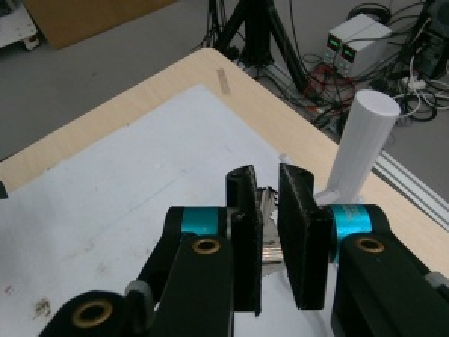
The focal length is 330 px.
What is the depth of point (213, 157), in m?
0.451
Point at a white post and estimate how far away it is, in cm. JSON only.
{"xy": [365, 142], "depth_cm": 15.5}
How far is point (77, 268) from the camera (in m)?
0.383
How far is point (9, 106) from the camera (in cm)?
149.4
